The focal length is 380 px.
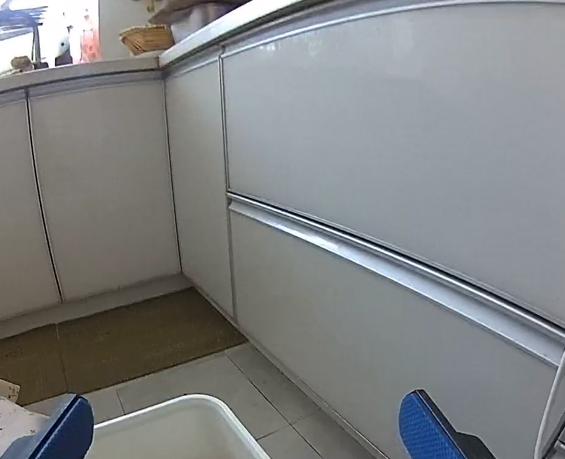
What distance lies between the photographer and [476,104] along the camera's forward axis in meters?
0.321

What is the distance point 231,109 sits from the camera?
733mm

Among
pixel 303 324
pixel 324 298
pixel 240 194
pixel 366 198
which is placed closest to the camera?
pixel 366 198

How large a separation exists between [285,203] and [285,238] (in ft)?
0.202

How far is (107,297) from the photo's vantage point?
1.092 m

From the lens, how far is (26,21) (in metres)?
1.000

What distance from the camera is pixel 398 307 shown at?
0.453 metres

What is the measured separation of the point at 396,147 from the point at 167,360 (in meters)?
0.750

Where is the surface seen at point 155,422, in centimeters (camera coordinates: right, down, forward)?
(-14.3, 21.7, 37.7)

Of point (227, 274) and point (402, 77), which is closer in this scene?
point (402, 77)

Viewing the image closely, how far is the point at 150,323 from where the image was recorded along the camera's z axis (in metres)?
1.043

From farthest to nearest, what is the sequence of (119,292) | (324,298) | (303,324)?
1. (119,292)
2. (303,324)
3. (324,298)

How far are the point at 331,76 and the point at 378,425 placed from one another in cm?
50.2

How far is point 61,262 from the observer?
0.973 metres

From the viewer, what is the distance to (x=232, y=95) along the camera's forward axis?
28.17 inches

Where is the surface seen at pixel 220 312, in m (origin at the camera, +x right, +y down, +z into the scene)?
(-0.177, 0.238, 1.075)

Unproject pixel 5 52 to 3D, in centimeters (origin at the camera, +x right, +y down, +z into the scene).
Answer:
(-95.8, -69.8, 100.8)

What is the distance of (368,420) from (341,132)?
425 millimetres

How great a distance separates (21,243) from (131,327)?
0.410 meters

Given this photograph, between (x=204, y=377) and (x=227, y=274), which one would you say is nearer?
(x=204, y=377)

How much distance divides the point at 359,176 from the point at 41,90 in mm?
875

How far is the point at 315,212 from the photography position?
1.883ft

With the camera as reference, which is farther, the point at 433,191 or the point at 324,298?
the point at 324,298
